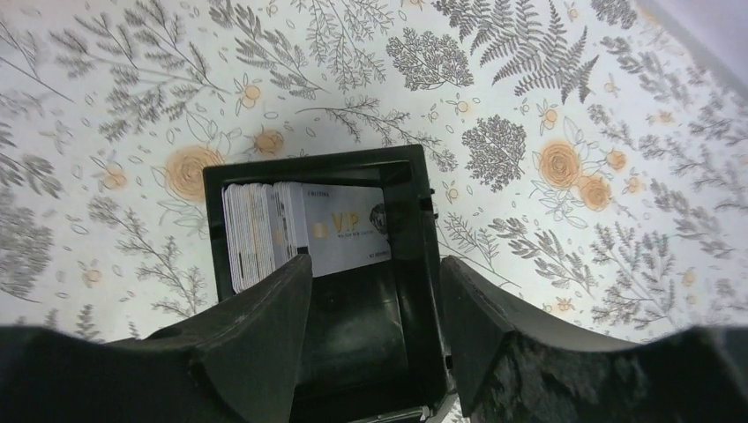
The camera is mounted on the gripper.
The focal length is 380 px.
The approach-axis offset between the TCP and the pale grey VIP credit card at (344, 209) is 3 inches.
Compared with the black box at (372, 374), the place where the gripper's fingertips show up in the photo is higher.
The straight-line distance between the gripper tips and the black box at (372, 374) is 6 inches.
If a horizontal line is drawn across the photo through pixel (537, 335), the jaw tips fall above it.
